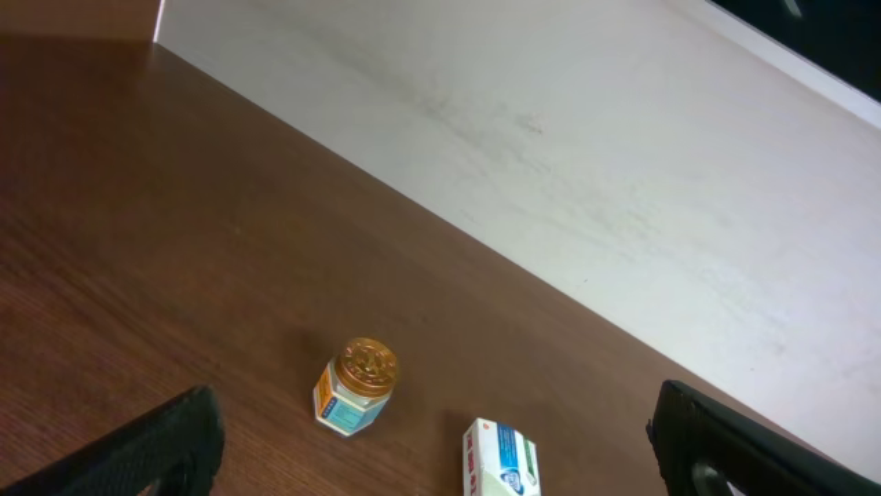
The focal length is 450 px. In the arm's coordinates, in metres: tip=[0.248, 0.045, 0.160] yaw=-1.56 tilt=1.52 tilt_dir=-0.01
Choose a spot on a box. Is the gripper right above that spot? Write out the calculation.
Box: pixel (500, 460)
Where the gripper would land: below the image
Gap right in the image ≈ 0.127 m
Gap up in the image ≈ 0.125 m
Image right, in the arm's axes = (cos(yaw), sin(yaw)) = (cos(-1.56), sin(-1.56)) = (0.011, -1.000)
Image up, in the arm's axes = (-sin(yaw), cos(yaw)) = (1.000, 0.011)
Move = gap right × image right + gap up × image up = 0.127 × (0.011, -1.000) + 0.125 × (1.000, 0.011) = (0.126, -0.126) m
Target = tip + move = (0.248, 0.045) + (0.126, -0.126) = (0.374, -0.081) m
Length of the move = √(0.126² + (-0.126)²) = 0.178 m
Lined up (within 0.02 m)? 0.178 ≥ 0.02, so no
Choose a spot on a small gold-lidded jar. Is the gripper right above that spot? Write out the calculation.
Small gold-lidded jar: pixel (359, 378)
Where the gripper would land: below the image
Gap right in the image ≈ 0.016 m
Gap up in the image ≈ 0.133 m
Image right, in the arm's axes = (cos(yaw), sin(yaw)) = (cos(-1.56), sin(-1.56)) = (0.011, -1.000)
Image up, in the arm's axes = (-sin(yaw), cos(yaw)) = (1.000, 0.011)
Move = gap right × image right + gap up × image up = 0.016 × (0.011, -1.000) + 0.133 × (1.000, 0.011) = (0.133, -0.015) m
Target = tip + move = (0.248, 0.045) + (0.133, -0.015) = (0.381, 0.030) m
Length of the move = √(0.133² + (-0.015)²) = 0.134 m
Lined up (within 0.02 m)? 0.134 ≥ 0.02, so no
